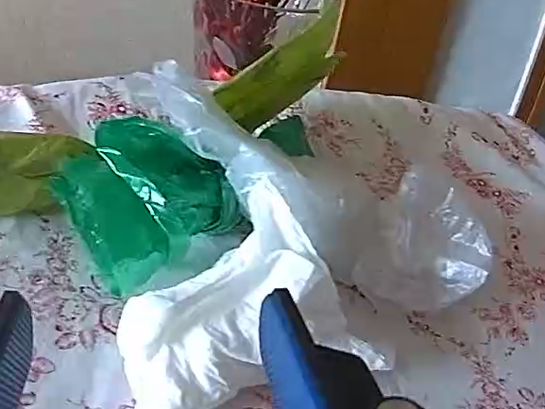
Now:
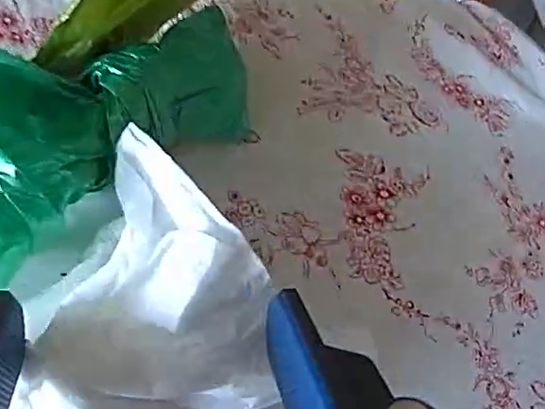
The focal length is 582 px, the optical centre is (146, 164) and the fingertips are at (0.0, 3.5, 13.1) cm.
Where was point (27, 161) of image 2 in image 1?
[173, 198]
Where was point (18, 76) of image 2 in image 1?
[169, 147]
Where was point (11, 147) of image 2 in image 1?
[163, 188]
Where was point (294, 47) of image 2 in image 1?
[352, 149]
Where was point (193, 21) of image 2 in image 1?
[280, 126]
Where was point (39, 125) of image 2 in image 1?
[178, 179]
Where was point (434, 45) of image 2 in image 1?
[463, 149]
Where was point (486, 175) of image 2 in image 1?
[496, 246]
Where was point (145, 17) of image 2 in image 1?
[248, 121]
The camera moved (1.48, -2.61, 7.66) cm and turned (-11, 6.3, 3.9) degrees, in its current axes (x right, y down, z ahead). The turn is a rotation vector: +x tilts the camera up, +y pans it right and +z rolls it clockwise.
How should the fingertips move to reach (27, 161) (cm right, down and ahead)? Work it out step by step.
In image 1: (173, 198)
Lens distortion: small
With the camera's turn undone = (173, 198) rotated by (11, -6.3, -3.9) degrees = (107, 86)
Shift in x = 107 − 27 = 80 px
Pixels from centre = 107 − 146 = -39 px
Depth = (focal length × move right − pixels from centre × move ahead) / shift = (582 × 1.48 − (-39) × 7.66) / 80 = (861.36 − (-298.74)) / 80 = 1160.1 / 80 = 14.5 cm
Right of the camera = (x − centre x) × depth / focal length = (27 − 146) × 14.5 / 582 = -3.0 cm
Down from the camera = (y − centre y) × depth / focal length = (161 − 164) × 14.5 / 582 = -0.1 cm
From the fingertips = (right, down, depth) − fingertips = (-3.0, -0.1, 14.5) − (0.0, 3.5, 13.1) = (-3.0, -3.6, 1.4) cm
If I closed now, would that point be between the fingertips? no
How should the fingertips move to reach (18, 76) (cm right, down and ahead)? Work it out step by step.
In image 1: (169, 147)
Lens distortion: small
With the camera's turn undone = (169, 147) rotated by (11, -6.3, -3.9) degrees = (99, 34)
Shift in x = 99 − 18 = 81 px
Pixels from centre = 99 − 146 = -47 px
Depth = (focal length × move right − pixels from centre × move ahead) / shift = (582 × 1.48 − (-47) × 7.66) / 81 = (861.36 − (-360.02)) / 81 = 1221.38 / 81 = 15.1 cm
Right of the camera = (x − centre x) × depth / focal length = (18 − 146) × 15.1 / 582 = -3.3 cm
Down from the camera = (y − centre y) × depth / focal length = (76 − 164) × 15.1 / 582 = -2.3 cm
From the fingertips = (right, down, depth) − fingertips = (-3.3, -2.3, 15.1) − (0.0, 3.5, 13.1) = (-3.3, -5.8, 2.0) cm
If I closed now, would that point be between the fingertips? no
